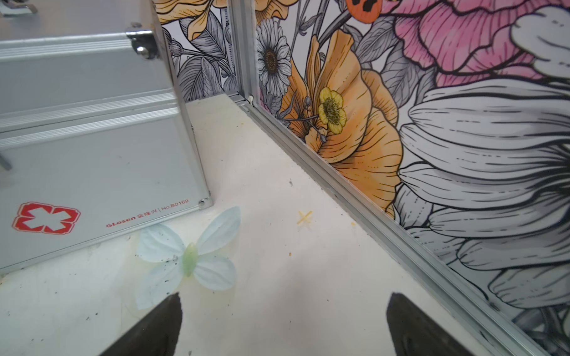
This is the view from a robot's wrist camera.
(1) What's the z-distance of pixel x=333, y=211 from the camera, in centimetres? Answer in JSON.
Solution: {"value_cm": 24.3}
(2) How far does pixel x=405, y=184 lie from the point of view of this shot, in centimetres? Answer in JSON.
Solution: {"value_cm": 26.0}
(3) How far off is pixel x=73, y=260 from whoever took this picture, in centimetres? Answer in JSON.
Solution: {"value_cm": 19.7}
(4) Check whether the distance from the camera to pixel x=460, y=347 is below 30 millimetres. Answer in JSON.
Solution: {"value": false}
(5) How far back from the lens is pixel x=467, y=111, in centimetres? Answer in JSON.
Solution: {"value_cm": 18.7}
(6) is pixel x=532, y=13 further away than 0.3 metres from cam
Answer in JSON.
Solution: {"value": false}
